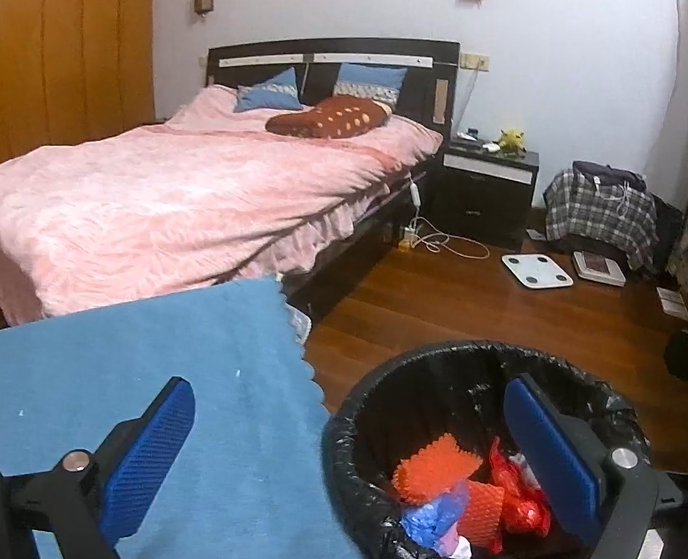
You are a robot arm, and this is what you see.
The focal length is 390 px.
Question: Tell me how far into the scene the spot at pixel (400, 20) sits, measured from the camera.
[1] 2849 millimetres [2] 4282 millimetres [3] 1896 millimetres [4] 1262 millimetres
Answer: 3

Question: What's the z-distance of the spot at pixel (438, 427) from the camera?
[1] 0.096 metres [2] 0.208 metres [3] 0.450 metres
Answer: 3

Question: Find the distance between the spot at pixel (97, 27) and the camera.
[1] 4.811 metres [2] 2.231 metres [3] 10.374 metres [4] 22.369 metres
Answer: 2

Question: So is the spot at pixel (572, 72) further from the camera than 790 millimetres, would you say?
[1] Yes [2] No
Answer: 1

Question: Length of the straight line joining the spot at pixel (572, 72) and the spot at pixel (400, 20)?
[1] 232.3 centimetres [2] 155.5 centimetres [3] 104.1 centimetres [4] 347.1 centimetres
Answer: 3

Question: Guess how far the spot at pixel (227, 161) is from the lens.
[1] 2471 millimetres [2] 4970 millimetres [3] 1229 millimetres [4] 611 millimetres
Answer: 3

